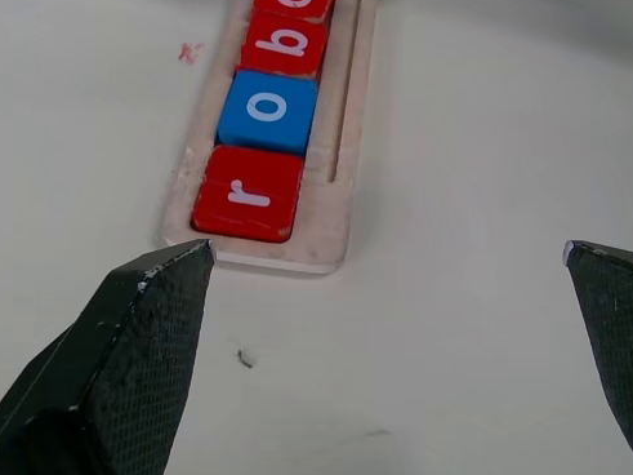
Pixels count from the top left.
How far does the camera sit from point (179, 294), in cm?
8.5 cm.
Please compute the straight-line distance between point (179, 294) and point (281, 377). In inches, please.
Roughly 2.7 in in a straight line.
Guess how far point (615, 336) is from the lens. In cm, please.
Around 8.4 cm.
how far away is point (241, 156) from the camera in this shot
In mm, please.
I'd estimate 171 mm.
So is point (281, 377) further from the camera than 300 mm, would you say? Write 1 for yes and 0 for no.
0
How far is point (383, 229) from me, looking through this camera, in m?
Approximately 0.170 m.
